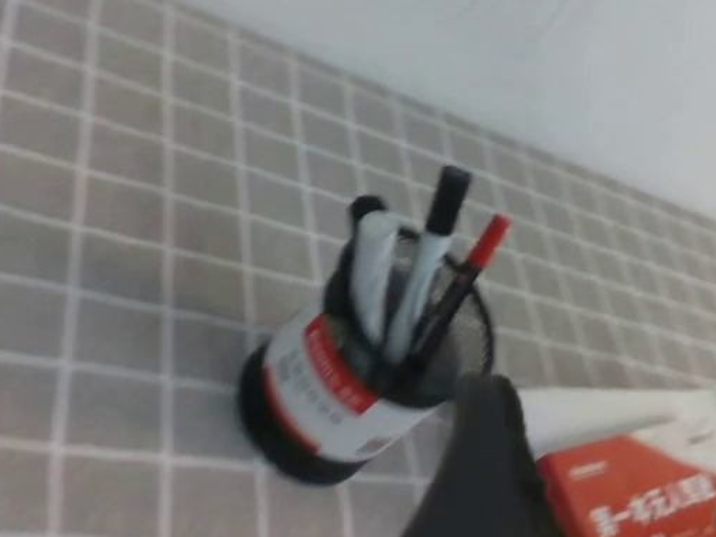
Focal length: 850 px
The estimated depth of pixel (493,139) from the camera is 73 centimeters.
Seen from the camera, pixel (582,139) lies at a depth of 77 centimeters.
The distance from the camera to pixel (647,229) comes out to 80 centimeters.
When pixel (29,341) and pixel (442,523) are compared by distance to the camera, the closer is pixel (442,523).
The range from the camera to pixel (173,482) is 38 centimeters.
From the look of it, pixel (84,516) is 35 centimeters from the camera.
